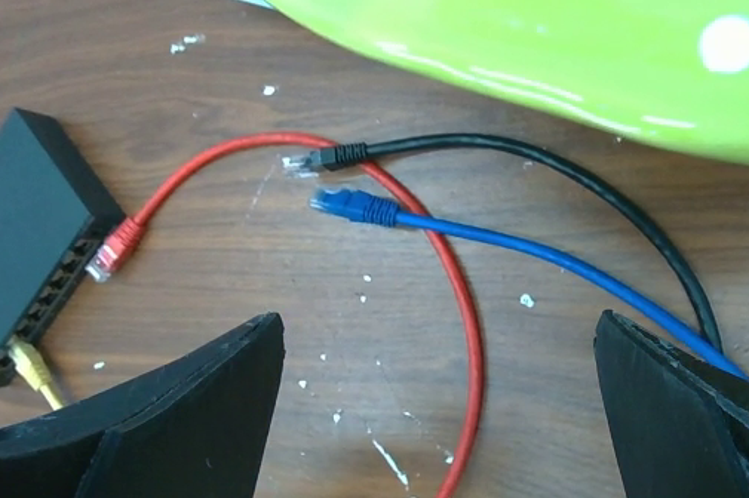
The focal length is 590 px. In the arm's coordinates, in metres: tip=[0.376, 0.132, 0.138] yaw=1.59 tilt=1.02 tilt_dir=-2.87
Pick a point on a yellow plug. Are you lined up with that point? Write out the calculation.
Yellow plug: pixel (30, 363)
Where the gripper would land if lowered straight down: (543, 318)
Offset right in the image ≈ -0.322 m
Offset up in the image ≈ -0.030 m
Image right, in the arm's axes = (cos(yaw), sin(yaw)) = (cos(1.59), sin(1.59)) = (-0.019, 1.000)
Image up, in the arm's axes = (-sin(yaw), cos(yaw)) = (-1.000, -0.019)
Move = offset right · image right + offset up · image up = -0.322 · (-0.019, 1.000) + (-0.030) · (-1.000, -0.019) = (0.036, -0.321) m
New position = tip + move = (0.376, 0.132) + (0.036, -0.321) = (0.412, -0.189) m
Distance to move = √(0.036² + (-0.321)²) = 0.323 m
Lined up (within 0.02 m)? 0.323 ≥ 0.02, so no
